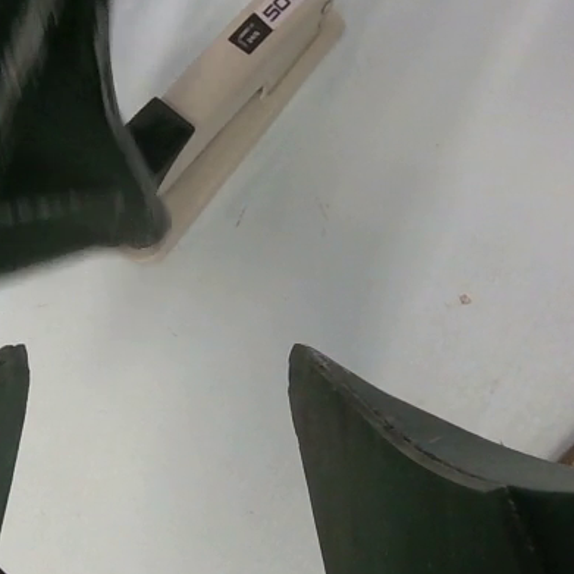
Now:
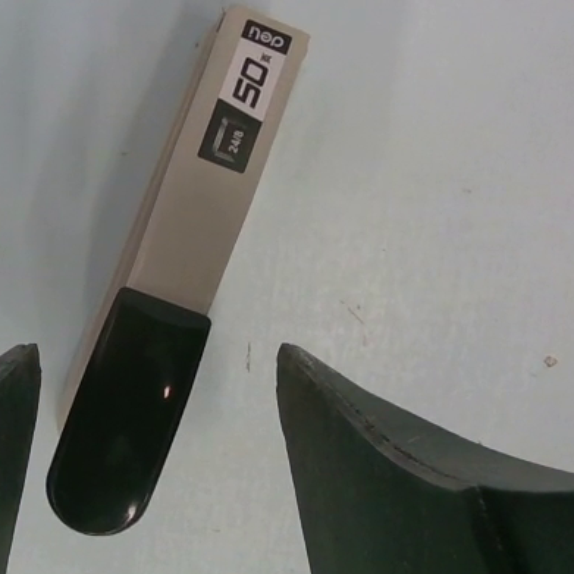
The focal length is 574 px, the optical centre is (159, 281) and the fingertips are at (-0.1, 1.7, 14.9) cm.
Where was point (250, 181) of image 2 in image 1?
[253, 62]
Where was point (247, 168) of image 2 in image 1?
[253, 52]
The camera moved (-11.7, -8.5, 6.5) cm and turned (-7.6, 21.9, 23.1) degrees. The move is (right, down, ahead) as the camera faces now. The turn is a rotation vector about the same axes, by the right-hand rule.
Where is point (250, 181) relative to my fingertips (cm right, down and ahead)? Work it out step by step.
Match in image 1: (253, 62)
Lens distortion: small
Without the rotation = (253, 62) rotated by (7.6, -21.9, -23.1) degrees = (-87, -16)
Shift in x = -87 - 250 = -337 px
Pixels from centre = -87 - 159 = -246 px
Depth = (focal length * move right - pixels from centre * move ahead) / shift = (574 * (-11.7) - (-246) * 6.5) / (-337) = (-6715.8 - (-1599)) / (-337) = -5116.8 / (-337) = 15.2 cm
Right of the camera = (x - centre x) * depth / focal length = (250 - 159) * 15.2 / 574 = 2.4 cm
Down from the camera = (y - centre y) * depth / focal length = (181 - 281) * 15.2 / 574 = -2.6 cm
Offset = (right, down, depth) - fingertips = (2.4, -2.6, 15.2) - (-0.1, 1.7, 14.9) = (2.5, -4.3, 0.3) cm
Would closing now pinch that exact spot? no
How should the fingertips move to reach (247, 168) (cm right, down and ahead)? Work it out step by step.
Match in image 1: (253, 52)
Lens distortion: small
Without the rotation = (253, 52) rotated by (7.6, -21.9, -23.1) degrees = (-92, -27)
Shift in x = -92 - 247 = -339 px
Pixels from centre = -92 - 159 = -251 px
Depth = (focal length * move right - pixels from centre * move ahead) / shift = (574 * (-11.7) - (-251) * 6.5) / (-339) = (-6715.8 - (-1631.5)) / (-339) = -5084.3 / (-339) = 15.0 cm
Right of the camera = (x - centre x) * depth / focal length = (247 - 159) * 15.0 / 574 = 2.3 cm
Down from the camera = (y - centre y) * depth / focal length = (168 - 281) * 15.0 / 574 = -3.0 cm
Offset = (right, down, depth) - fingertips = (2.3, -3.0, 15.0) - (-0.1, 1.7, 14.9) = (2.4, -4.7, 0.1) cm
Would closing now pinch that exact spot? no
